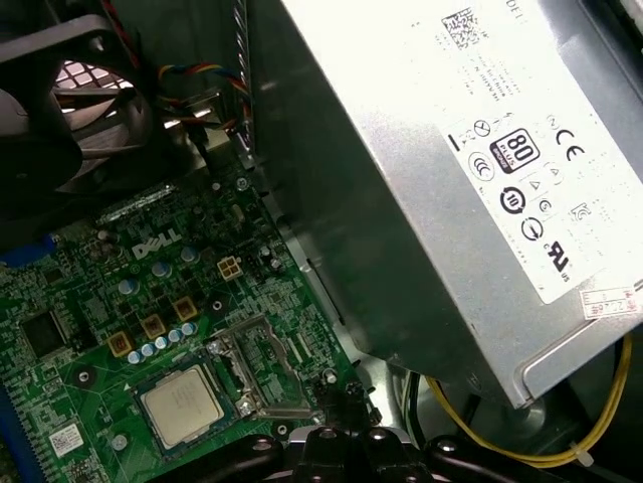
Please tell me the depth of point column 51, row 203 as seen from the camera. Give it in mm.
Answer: 159
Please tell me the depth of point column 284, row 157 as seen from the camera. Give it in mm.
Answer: 170
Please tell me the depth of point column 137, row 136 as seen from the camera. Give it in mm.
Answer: 157
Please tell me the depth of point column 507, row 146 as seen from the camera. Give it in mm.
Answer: 98
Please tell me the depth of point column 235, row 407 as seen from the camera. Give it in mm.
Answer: 208
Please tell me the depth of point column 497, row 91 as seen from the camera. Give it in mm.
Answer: 100
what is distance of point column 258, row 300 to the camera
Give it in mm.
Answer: 222
